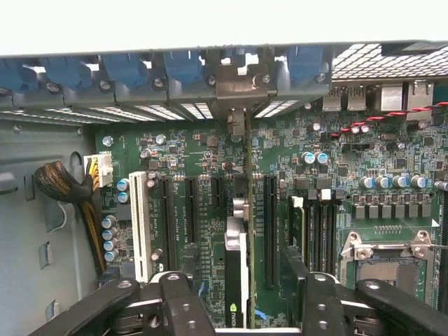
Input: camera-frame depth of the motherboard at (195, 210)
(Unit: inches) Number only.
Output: 8.5
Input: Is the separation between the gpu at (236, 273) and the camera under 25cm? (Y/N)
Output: Y
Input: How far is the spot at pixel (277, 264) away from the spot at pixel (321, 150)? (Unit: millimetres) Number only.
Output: 98
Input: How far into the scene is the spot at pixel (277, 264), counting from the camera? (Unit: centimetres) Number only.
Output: 22.3
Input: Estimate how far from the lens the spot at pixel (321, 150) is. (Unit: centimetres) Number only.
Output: 21.4
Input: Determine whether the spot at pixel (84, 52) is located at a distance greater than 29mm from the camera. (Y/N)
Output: Y
